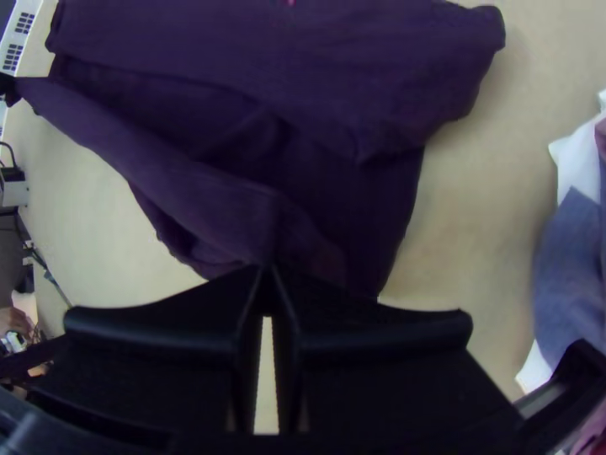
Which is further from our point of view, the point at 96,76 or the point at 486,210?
the point at 96,76

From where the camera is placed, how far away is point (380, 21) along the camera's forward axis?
0.132m

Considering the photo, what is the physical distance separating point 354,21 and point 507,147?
136 millimetres

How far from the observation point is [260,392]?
0.263 m

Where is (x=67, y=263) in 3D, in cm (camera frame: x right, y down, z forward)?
(-36.5, 7.0, 34.3)

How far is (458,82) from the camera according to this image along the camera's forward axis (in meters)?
0.126

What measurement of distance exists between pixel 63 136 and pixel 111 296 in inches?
9.61

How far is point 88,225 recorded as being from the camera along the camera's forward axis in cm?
30.4

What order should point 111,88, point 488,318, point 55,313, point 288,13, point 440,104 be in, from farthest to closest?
point 55,313 > point 111,88 > point 488,318 > point 288,13 > point 440,104

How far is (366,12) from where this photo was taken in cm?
13.3

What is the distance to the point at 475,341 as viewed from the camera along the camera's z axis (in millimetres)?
194

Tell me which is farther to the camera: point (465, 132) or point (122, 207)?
point (122, 207)

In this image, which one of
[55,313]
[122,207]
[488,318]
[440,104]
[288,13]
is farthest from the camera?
[55,313]

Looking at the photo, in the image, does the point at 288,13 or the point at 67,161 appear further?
the point at 67,161

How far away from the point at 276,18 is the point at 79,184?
326 millimetres

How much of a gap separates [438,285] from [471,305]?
3.6cm

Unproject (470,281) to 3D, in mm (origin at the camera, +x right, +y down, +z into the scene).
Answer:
(126, 44, 188)

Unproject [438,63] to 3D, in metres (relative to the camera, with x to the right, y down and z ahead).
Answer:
(0.075, -0.083, 0.123)

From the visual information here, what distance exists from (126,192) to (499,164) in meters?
0.346

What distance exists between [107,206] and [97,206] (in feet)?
0.078

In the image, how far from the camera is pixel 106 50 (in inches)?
8.60

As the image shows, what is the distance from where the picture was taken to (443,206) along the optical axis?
0.185m

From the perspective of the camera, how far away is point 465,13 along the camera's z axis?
4.45 inches
